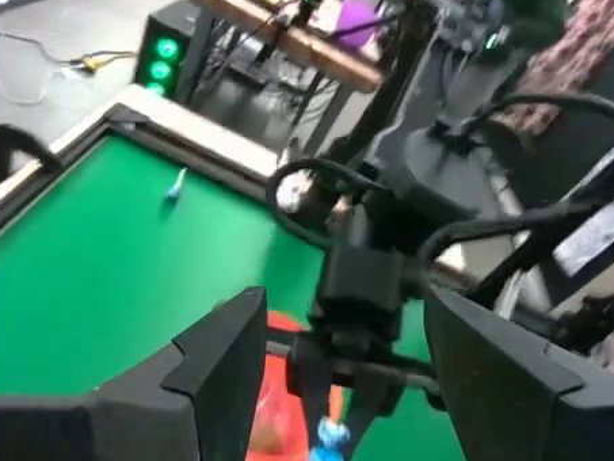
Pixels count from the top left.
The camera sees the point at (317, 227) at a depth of 77.3 centimeters.
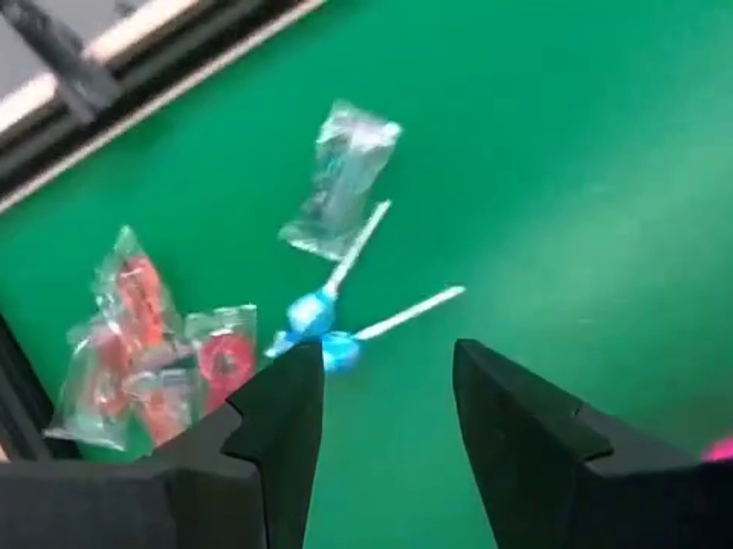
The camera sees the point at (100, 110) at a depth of 23.8 centimeters.
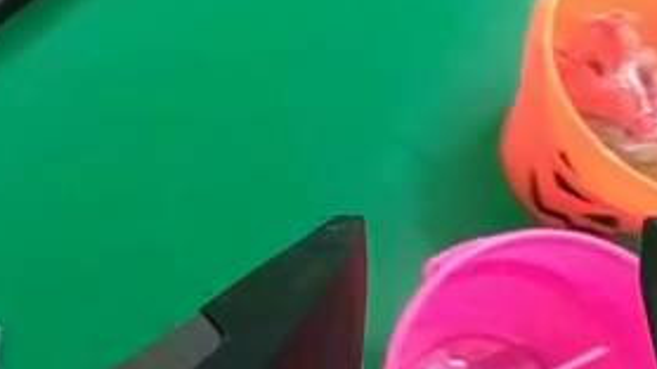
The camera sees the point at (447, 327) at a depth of 36.9 centimeters.
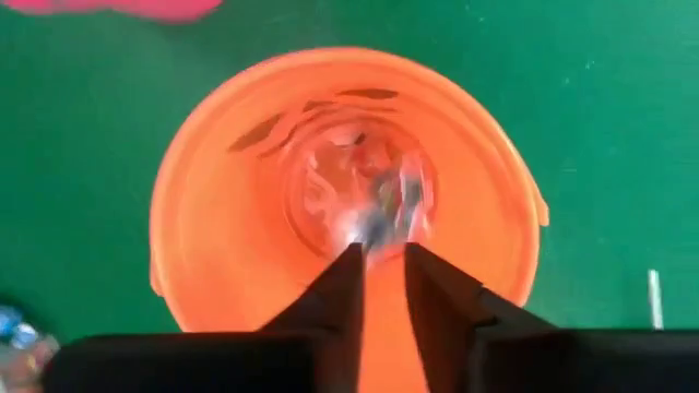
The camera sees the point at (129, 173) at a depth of 26.0 centimeters.
